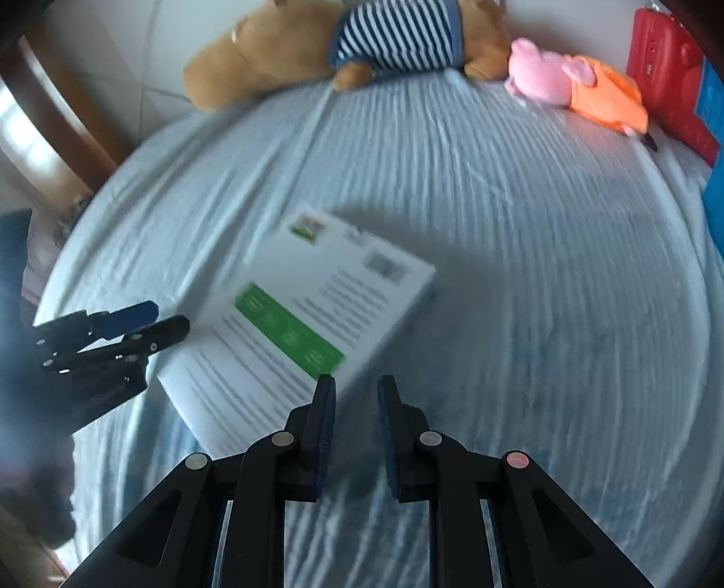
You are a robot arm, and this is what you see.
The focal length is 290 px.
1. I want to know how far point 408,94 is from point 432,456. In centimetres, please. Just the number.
34.8
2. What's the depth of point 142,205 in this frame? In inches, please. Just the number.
11.6
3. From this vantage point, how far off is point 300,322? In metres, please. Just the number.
0.161
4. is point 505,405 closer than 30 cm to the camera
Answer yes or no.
yes
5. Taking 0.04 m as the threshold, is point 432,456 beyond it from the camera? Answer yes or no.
yes
